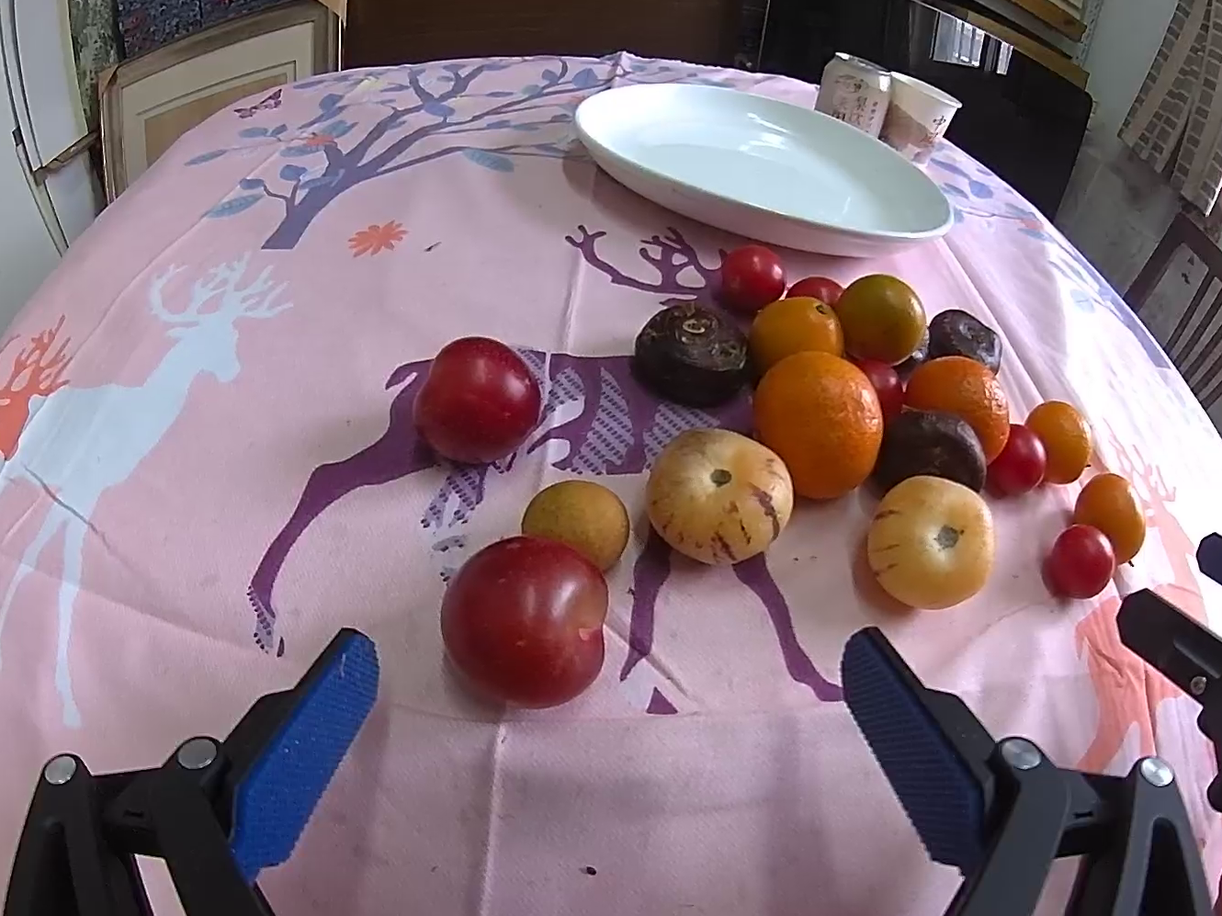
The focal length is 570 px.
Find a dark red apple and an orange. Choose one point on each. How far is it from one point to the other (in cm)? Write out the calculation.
Dark red apple: at (476, 409), depth ≈ 16.0 cm
Orange: at (818, 413), depth ≈ 15.8 cm
Difference across the image ≈ 10.0 cm
Depth difference = 16.0 − 15.8 = 0.2 cm
Total distance = √(difference across the image² + depth difference²) = √(10.0² + 0.2²) = 10.0 cm
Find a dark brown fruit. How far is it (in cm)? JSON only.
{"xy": [690, 355], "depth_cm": 19.5}
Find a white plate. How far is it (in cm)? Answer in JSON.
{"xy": [777, 173], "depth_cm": 34.5}
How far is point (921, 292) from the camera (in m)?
0.282
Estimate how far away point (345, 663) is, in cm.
9.9
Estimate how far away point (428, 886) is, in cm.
10.6
